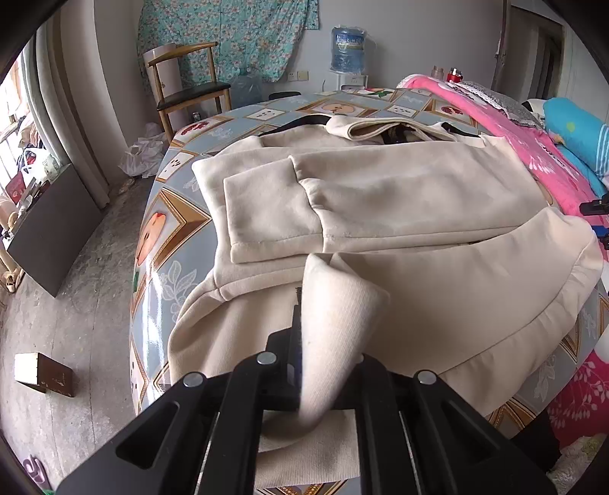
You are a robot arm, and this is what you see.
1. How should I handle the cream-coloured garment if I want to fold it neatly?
Lay it flat and smooth out the wrinkles with your hands before folding it along its seams.
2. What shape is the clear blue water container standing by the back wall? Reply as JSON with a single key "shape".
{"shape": "cylindrical"}
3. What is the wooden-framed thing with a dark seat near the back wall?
a chair
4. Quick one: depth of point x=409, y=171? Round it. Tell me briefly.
About 22 centimeters.
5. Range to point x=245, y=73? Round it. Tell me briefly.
Roughly 128 centimeters from the viewpoint.
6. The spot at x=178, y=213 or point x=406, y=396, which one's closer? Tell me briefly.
Point x=406, y=396, by the look of it.
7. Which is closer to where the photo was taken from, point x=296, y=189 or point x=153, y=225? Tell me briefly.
Point x=296, y=189, I think.
